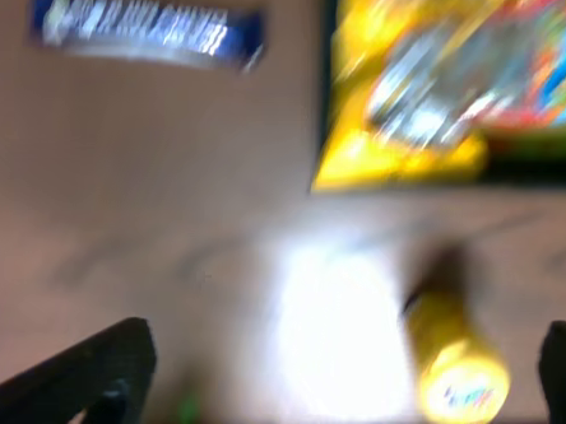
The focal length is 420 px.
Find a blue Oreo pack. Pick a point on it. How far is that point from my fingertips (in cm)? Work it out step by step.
Where the fingertips would meet: at (339, 341), depth ≈ 9.5 cm
Blue Oreo pack: at (94, 23), depth ≈ 26.1 cm
Forward = object depth − fingertip depth = 26.1 − 9.5 = 16.6 cm
Right of the fingertips ≈ -15.8 cm
Down from the fingertips ≈ -14.3 cm
Distance = √(forward² + right² + down²) = √(16.6² + (-15.8)² + (-14.3)²) = 27.0 cm
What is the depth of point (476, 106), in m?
0.273
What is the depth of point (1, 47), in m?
0.288
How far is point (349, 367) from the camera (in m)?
0.357
